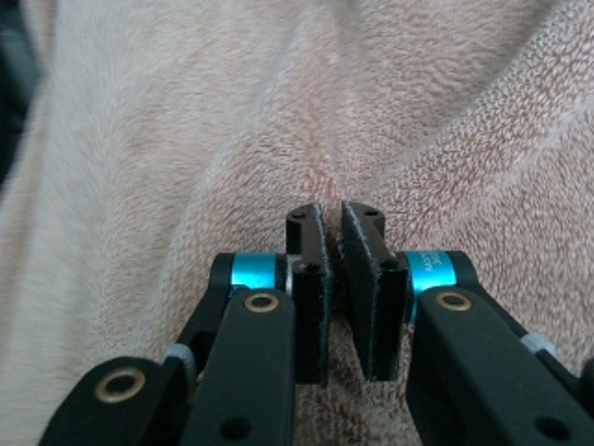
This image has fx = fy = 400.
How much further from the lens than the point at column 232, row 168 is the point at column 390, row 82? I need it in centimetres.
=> 2.5 centimeters.
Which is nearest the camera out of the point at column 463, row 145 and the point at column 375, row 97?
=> The point at column 463, row 145.
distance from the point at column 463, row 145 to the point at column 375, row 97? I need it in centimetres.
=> 4.6 centimeters.
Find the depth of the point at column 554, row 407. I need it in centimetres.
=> 4.8 centimeters.
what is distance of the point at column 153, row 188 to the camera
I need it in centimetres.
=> 15.2 centimeters.
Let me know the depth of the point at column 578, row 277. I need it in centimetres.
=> 10.0 centimeters.
